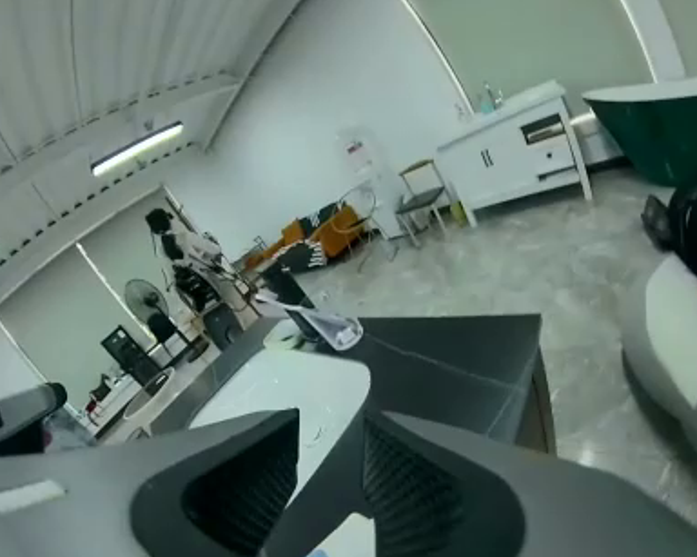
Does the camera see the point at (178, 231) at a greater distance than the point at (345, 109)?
no
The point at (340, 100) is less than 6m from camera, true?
yes
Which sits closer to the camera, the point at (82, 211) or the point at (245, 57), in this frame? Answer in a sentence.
The point at (245, 57) is nearer the lens.
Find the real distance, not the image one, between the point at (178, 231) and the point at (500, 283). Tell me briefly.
Best guess: 2.14m.
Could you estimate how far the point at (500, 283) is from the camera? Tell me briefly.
About 1.44m from the camera.
